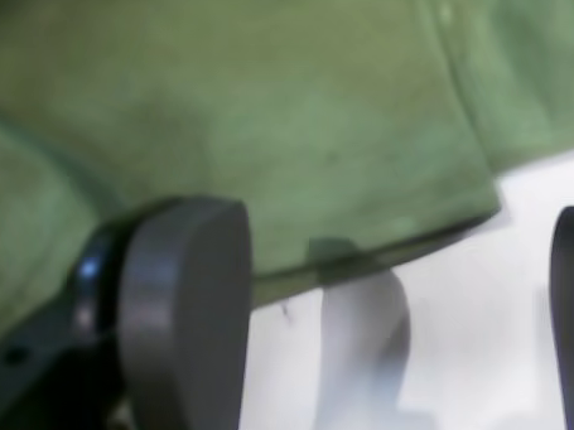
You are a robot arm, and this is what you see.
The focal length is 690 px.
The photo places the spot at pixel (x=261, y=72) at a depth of 0.179 meters.
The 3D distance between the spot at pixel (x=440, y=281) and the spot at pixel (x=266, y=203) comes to 0.049 meters.
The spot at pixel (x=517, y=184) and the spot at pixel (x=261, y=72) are 0.069 meters apart.
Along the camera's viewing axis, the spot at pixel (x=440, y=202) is 0.166 meters out.
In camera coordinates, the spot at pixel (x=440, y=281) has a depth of 0.174 meters.
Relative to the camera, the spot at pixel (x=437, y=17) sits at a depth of 0.167 meters.
